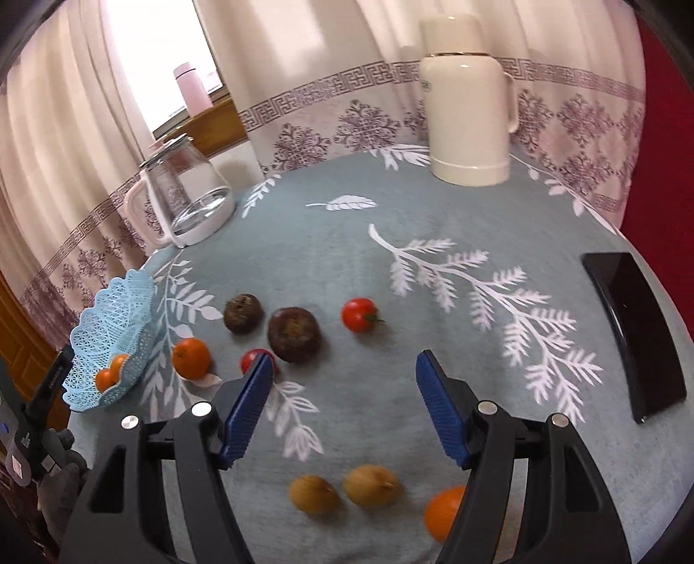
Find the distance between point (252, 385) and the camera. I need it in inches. 3.5 in
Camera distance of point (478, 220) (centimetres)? 26.1 cm
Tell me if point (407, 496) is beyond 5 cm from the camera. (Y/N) Y
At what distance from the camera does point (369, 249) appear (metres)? 0.271 m
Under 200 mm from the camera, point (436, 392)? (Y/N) Y
